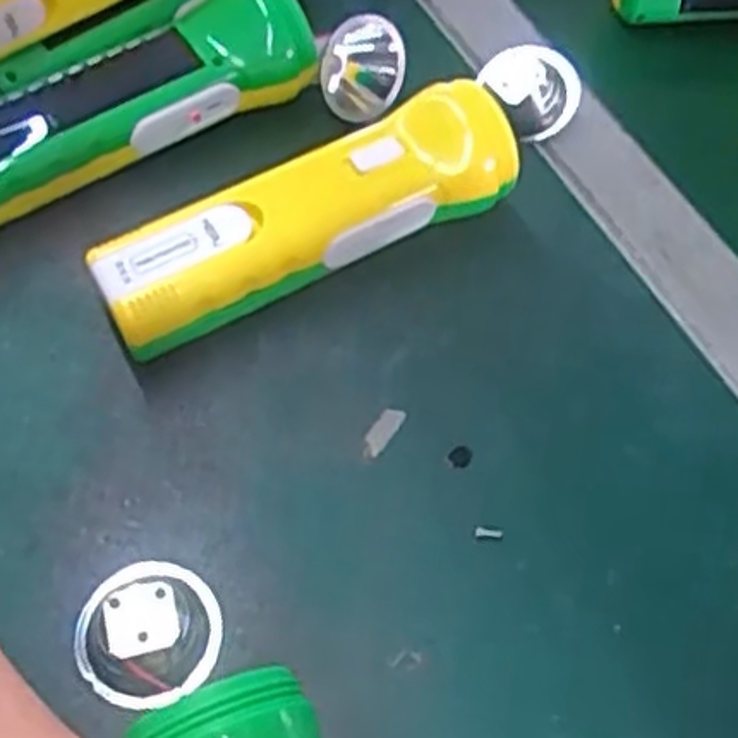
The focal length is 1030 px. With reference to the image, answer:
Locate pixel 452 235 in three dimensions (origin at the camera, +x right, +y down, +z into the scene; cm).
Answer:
(3.4, -5.4, 41.6)

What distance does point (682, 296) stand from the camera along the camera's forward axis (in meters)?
0.413

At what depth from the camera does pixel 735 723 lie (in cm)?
32.8

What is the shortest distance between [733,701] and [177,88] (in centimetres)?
29.6

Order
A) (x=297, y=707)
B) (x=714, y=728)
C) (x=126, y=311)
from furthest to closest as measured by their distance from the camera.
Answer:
(x=126, y=311) > (x=714, y=728) > (x=297, y=707)

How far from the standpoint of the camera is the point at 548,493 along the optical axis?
36.3cm

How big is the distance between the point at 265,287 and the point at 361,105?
111 mm

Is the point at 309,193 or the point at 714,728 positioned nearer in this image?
the point at 714,728

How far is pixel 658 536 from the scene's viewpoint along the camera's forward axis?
35.7 centimetres

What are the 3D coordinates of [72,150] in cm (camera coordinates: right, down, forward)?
(-11.4, -8.5, 39.7)

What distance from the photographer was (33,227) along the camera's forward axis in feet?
1.335

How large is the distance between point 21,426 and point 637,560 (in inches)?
8.55

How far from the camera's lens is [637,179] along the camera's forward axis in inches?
17.34

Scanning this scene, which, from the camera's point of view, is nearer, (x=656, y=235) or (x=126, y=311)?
(x=126, y=311)

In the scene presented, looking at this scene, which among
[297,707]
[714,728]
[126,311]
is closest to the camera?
[297,707]

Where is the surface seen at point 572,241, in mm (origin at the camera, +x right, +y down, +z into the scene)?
(83, -52, 420)

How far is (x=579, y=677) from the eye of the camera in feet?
1.092

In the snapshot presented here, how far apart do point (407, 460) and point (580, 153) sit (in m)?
0.168

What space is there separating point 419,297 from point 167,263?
98 mm

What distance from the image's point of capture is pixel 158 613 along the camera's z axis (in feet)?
1.021

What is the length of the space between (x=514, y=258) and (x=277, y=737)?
21.2cm

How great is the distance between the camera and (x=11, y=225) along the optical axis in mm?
404

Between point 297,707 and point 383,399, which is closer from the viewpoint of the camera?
point 297,707
